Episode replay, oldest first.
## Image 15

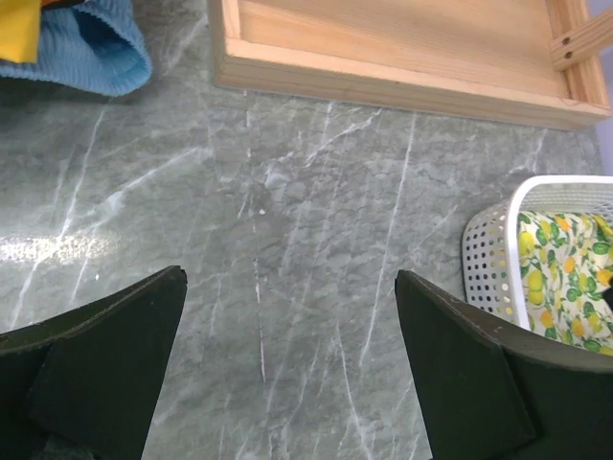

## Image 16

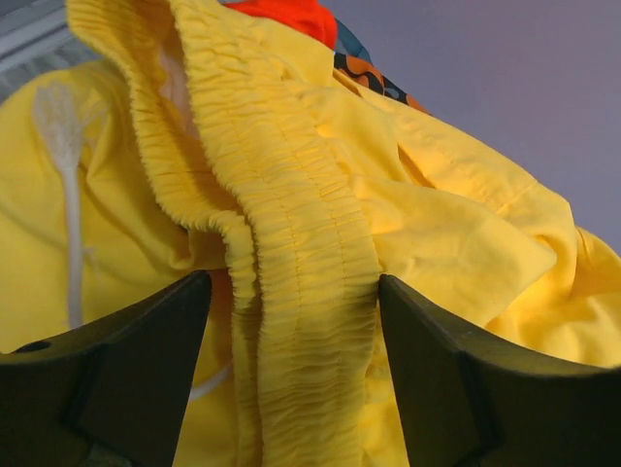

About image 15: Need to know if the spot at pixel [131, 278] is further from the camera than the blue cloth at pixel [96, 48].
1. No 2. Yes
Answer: 2
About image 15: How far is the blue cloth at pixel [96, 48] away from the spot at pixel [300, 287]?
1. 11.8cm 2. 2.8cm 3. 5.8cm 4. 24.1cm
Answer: 4
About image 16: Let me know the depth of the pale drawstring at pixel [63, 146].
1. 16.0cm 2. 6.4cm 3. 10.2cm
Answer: 1
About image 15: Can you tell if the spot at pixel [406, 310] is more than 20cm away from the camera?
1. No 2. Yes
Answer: 1
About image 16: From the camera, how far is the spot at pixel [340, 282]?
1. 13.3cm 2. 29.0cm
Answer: 1
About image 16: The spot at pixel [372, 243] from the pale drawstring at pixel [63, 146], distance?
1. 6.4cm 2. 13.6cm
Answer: 2
